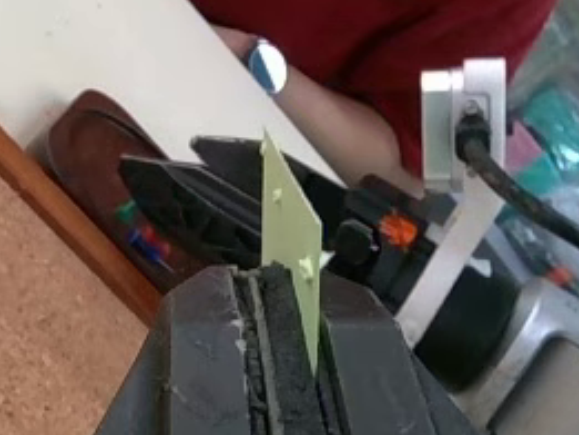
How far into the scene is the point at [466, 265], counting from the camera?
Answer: approx. 30.4 cm
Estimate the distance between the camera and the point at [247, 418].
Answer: approx. 6.8 cm
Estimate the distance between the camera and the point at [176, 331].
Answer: approx. 7.7 cm
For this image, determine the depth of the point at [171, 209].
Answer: approx. 31.5 cm
